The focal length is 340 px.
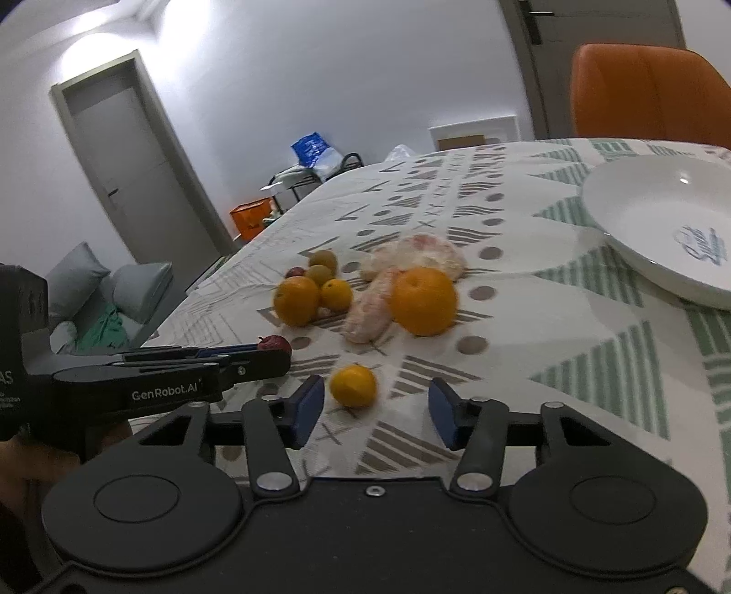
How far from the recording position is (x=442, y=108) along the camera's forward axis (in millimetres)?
1515

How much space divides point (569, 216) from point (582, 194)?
4.8 cm

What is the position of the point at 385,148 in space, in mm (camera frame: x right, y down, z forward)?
(55, -872, 1804)

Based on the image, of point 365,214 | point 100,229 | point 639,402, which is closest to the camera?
point 639,402

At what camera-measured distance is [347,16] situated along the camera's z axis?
1312 millimetres

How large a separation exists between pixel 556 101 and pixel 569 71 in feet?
0.575

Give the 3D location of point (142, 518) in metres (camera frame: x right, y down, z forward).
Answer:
(-0.039, 0.036, 0.038)

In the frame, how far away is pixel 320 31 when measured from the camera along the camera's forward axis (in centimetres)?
142.1

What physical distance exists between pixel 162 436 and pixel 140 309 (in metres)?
1.630

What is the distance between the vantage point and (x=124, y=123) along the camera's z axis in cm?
186.1

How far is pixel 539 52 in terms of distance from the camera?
110.4cm

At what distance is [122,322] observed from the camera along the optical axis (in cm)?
140.7

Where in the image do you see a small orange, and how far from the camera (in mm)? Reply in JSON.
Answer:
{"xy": [352, 387], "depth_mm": 178}

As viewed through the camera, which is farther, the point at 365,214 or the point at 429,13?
the point at 429,13

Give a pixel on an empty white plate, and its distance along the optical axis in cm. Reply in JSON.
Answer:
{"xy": [639, 220], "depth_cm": 20.9}

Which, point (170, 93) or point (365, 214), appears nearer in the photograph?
point (365, 214)

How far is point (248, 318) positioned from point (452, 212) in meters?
0.219

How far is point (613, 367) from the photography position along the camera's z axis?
0.141m

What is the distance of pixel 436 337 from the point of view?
0.206 m
